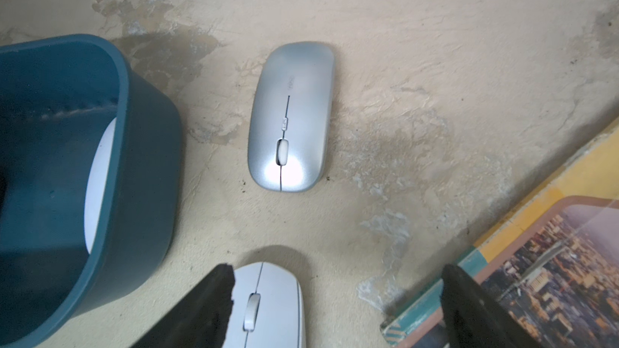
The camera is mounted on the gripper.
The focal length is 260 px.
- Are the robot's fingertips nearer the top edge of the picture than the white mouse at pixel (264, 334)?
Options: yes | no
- yes
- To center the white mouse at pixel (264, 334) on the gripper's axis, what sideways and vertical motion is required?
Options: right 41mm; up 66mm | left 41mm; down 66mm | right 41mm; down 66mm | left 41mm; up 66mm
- left 41mm; down 66mm
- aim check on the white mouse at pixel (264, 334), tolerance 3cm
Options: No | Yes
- No
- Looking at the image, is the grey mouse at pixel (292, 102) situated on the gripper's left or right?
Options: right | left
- left
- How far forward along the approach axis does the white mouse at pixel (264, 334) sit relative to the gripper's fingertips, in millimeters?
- 17mm
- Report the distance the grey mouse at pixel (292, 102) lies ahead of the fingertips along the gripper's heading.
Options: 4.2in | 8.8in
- 4.2in
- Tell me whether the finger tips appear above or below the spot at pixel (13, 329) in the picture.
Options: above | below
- above
